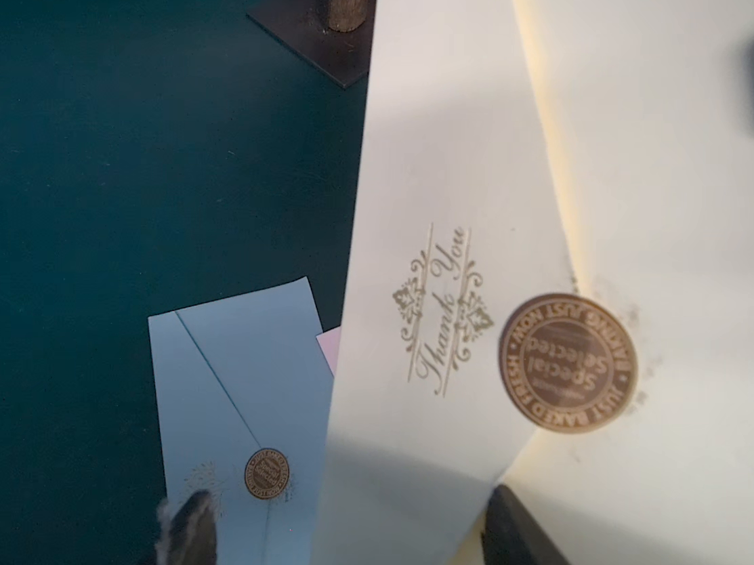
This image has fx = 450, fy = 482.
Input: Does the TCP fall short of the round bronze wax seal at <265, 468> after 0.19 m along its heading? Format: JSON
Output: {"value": false}
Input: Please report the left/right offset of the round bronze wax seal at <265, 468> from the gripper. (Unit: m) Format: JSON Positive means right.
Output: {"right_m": -0.048}
